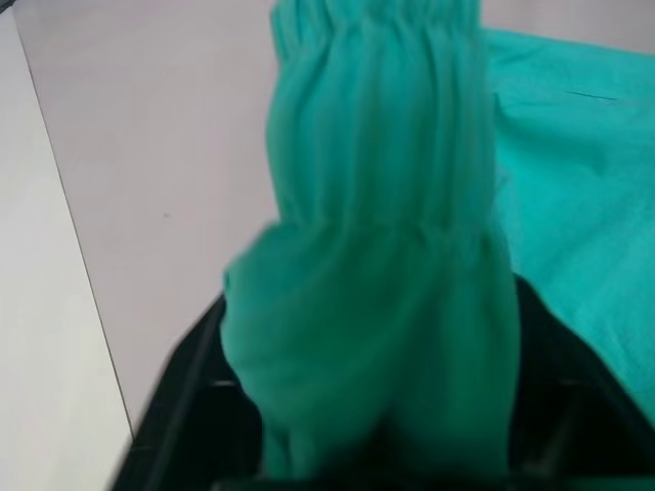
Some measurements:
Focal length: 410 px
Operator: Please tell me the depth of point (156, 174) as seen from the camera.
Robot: About 28.9 cm.
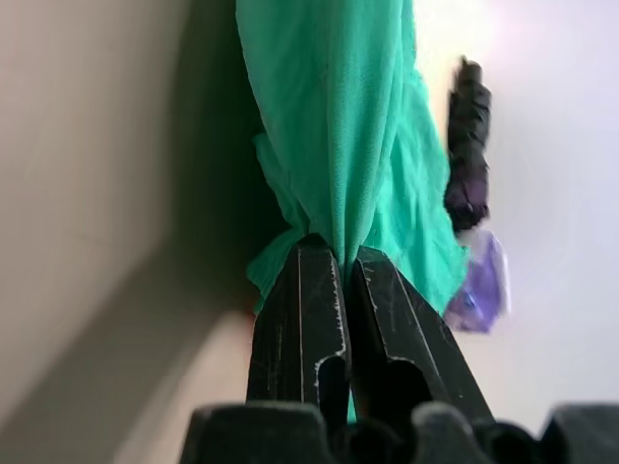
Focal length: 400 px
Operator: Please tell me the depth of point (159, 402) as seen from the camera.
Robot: About 10.8 cm.
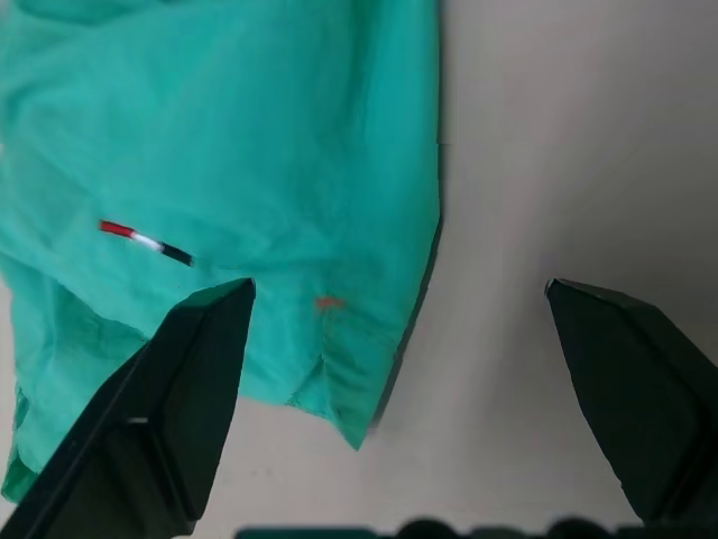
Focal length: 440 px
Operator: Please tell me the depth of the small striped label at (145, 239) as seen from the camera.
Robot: About 15.4 cm.
